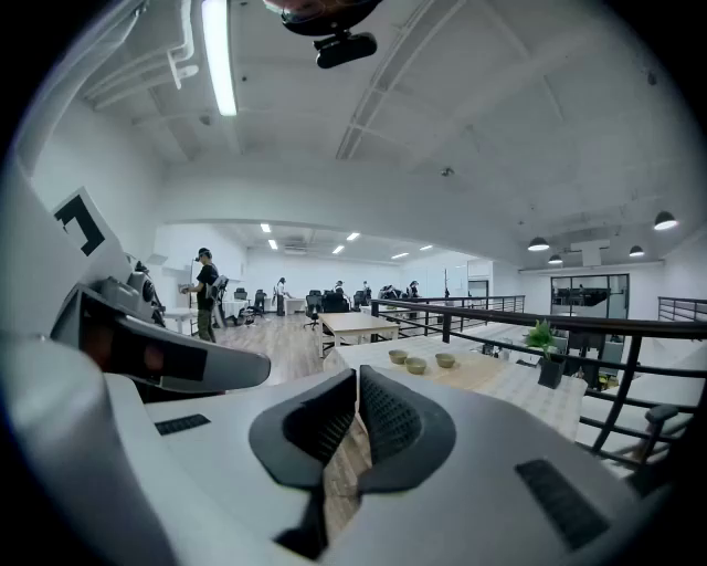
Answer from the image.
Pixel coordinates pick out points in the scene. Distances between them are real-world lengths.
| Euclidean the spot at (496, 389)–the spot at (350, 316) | 7.5 feet |
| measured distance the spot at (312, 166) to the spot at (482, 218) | 12.5 feet |
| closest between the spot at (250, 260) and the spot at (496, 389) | The spot at (496, 389) |
